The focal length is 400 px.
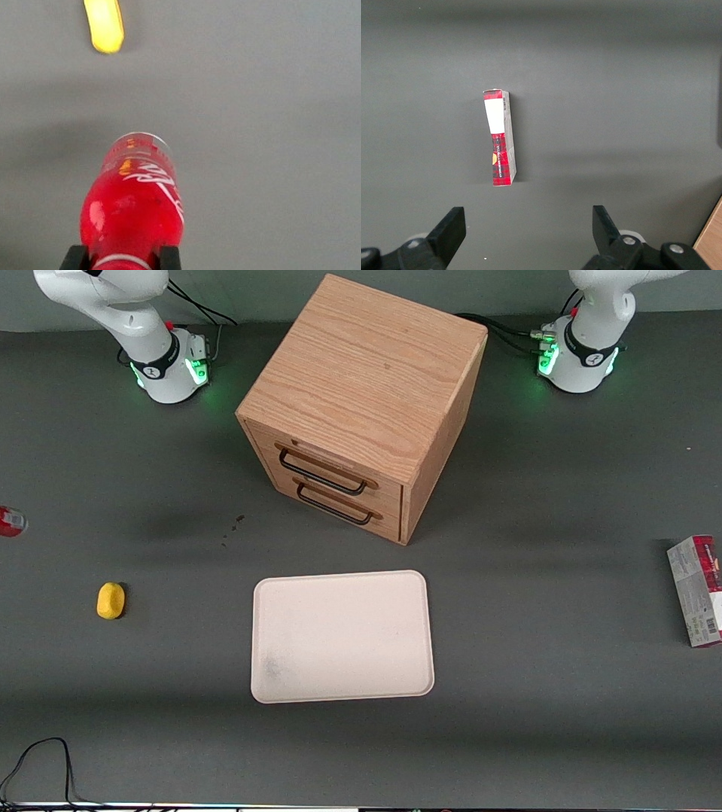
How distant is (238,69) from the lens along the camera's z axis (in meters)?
0.556

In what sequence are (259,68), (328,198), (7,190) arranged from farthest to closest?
(328,198) → (7,190) → (259,68)

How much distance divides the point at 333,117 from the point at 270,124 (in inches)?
3.58

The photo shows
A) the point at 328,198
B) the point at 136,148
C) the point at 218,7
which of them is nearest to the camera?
the point at 136,148

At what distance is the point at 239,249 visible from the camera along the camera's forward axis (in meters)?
0.677

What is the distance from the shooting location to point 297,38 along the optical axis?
546 millimetres

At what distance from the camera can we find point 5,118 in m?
0.557

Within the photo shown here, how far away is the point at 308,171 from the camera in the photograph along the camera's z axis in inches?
24.73

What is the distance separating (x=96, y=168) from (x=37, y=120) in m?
0.115

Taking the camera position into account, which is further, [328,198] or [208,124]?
[328,198]

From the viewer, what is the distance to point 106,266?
0.131m

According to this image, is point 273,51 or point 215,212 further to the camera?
point 215,212

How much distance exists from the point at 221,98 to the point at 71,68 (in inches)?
8.34

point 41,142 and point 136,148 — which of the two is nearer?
point 136,148

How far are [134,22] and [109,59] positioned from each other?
60 millimetres

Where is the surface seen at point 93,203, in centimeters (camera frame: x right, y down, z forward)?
(-4.0, 3.1, 18.0)

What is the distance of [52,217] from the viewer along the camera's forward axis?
62.8 centimetres

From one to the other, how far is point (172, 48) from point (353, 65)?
0.815ft

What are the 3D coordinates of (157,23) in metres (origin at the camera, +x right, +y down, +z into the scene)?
(-0.031, -0.147, 0.523)

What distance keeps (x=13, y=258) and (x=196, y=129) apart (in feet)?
1.243

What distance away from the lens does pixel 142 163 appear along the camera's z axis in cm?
20.9

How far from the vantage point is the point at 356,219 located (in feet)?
2.199

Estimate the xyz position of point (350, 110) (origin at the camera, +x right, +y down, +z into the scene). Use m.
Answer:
(0.240, -0.035, 0.593)
